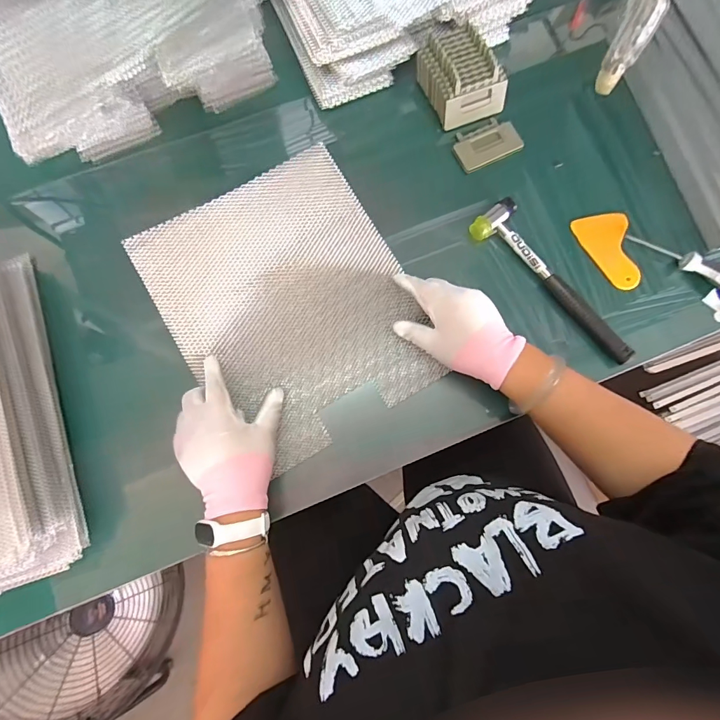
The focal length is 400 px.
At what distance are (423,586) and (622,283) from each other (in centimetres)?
43.4

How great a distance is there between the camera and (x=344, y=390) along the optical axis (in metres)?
0.482

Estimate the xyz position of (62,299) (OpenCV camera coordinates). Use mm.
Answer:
(-400, -81, 544)

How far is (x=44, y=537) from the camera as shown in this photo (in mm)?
395

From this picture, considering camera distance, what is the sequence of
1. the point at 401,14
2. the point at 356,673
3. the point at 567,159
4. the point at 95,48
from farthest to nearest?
the point at 567,159
the point at 401,14
the point at 95,48
the point at 356,673

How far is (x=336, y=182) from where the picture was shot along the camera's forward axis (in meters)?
0.504

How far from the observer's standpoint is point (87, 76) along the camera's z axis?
0.413 meters

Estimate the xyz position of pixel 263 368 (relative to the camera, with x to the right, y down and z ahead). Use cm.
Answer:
(-11.4, 1.0, 48.1)

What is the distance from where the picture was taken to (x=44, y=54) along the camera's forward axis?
41.3 centimetres

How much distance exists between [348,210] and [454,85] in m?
0.203

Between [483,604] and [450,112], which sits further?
[450,112]

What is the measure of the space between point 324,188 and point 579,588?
0.471m

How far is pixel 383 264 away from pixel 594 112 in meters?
0.450

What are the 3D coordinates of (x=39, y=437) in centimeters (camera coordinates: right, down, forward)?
(-33.3, 8.0, 42.1)

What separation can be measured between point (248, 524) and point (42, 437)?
9.45 inches

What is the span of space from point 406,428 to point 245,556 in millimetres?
260

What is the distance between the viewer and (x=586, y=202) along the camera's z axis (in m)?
0.700

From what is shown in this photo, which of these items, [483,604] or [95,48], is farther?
[95,48]

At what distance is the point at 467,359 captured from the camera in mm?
431

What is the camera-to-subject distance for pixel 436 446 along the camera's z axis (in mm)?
548

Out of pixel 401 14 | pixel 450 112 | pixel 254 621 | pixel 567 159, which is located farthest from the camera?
pixel 567 159

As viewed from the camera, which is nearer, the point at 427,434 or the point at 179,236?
the point at 179,236

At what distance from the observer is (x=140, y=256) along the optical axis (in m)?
0.474
